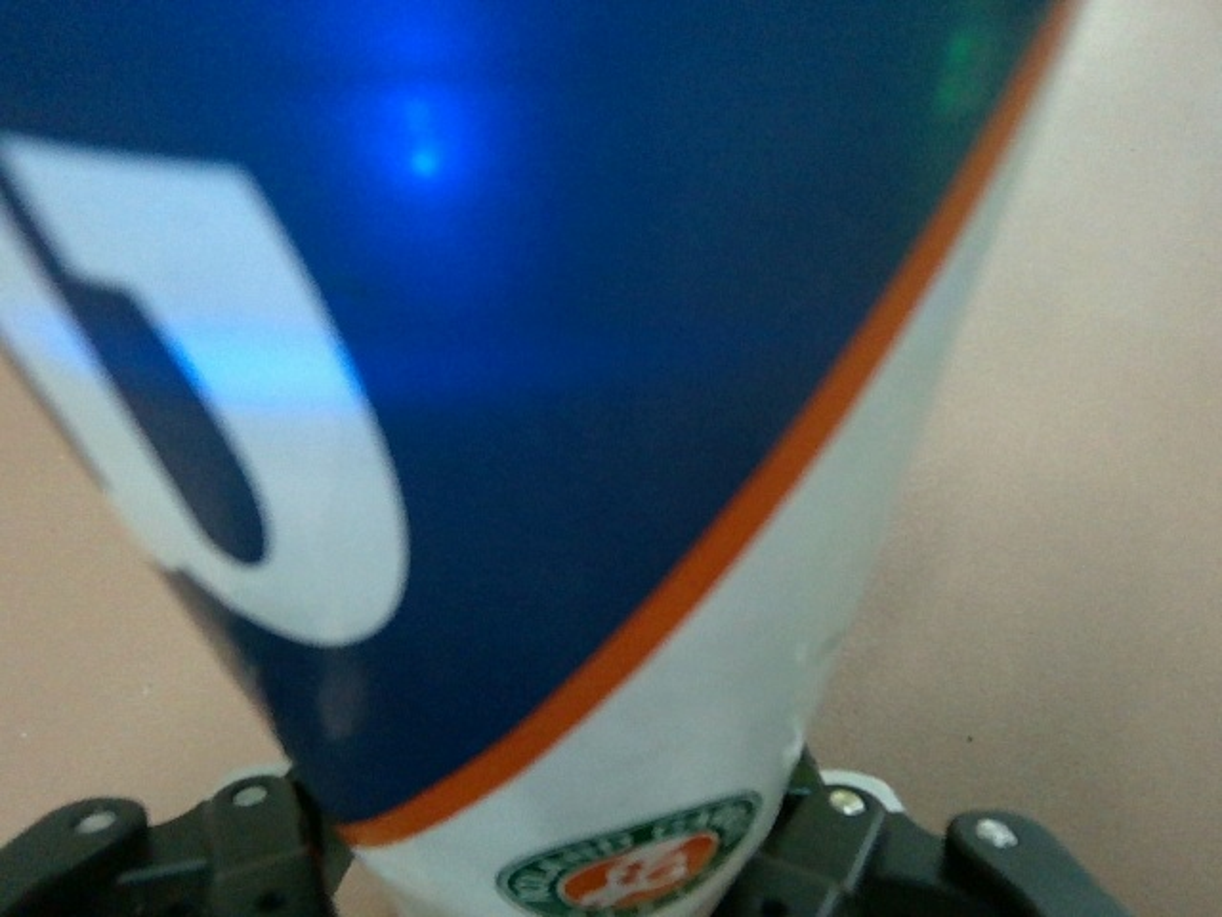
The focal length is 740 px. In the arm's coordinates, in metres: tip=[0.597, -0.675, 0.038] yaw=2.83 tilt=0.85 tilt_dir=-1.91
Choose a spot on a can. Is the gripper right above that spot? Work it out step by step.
Can: pixel (575, 381)
Spot straight below the gripper: (574, 805)
Gap right in the image ≈ 0.005 m
Gap up in the image ≈ -0.017 m, ignoring height (the point only appears above the landing spot because of the viewpoint)
Image right, in the arm's axes = (cos(yaw), sin(yaw)) = (cos(2.83), sin(2.83)) = (-0.952, 0.307)
Image up, in the arm's axes = (-sin(yaw), cos(yaw)) = (-0.307, -0.952)
Move = gap right × image right + gap up × image up = 0.005 × (-0.952, 0.307) + (-0.017) × (-0.307, -0.952) = (0.000, 0.018) m
Goal = tip + move = (0.597, -0.675) + (0.000, 0.018) = (0.597, -0.657) m
Distance to move = √(0.000² + 0.018²) = 0.018 m
Lined up (within 0.02 m)? 0.018 < 0.02, so yes
